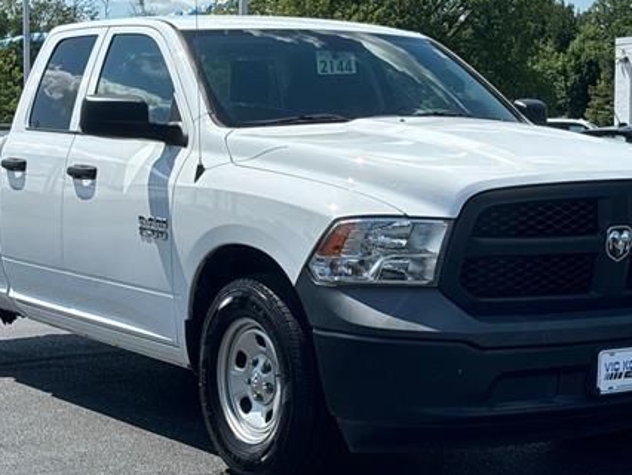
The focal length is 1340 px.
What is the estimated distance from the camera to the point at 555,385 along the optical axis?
5.03m

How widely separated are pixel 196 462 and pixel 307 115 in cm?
170

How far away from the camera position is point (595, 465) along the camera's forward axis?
19.7 feet

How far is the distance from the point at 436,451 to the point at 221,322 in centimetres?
129

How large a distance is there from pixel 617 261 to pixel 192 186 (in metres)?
1.91

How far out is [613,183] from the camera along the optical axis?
5190 millimetres

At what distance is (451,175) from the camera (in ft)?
16.6

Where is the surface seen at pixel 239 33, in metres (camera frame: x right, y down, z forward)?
(-0.38, -1.02, 6.69)

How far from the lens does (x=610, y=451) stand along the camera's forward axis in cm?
624

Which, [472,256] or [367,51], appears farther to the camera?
[367,51]

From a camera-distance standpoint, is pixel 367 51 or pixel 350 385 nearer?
pixel 350 385

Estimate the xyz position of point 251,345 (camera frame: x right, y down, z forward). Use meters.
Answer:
(-0.28, 0.46, 5.70)

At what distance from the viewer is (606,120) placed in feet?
233

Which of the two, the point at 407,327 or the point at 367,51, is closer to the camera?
the point at 407,327

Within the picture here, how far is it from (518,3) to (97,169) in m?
61.6

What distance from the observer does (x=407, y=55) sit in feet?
23.0

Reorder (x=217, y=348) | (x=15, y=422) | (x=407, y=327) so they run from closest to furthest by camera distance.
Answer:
1. (x=407, y=327)
2. (x=217, y=348)
3. (x=15, y=422)

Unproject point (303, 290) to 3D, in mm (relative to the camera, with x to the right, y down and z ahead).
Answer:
(-49, 204, 5182)

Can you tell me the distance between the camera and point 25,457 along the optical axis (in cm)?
632

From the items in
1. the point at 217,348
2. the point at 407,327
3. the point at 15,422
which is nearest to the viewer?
the point at 407,327

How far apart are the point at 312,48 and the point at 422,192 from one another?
6.22 feet

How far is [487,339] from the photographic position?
487 centimetres

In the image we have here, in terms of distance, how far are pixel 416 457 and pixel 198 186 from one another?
5.28ft
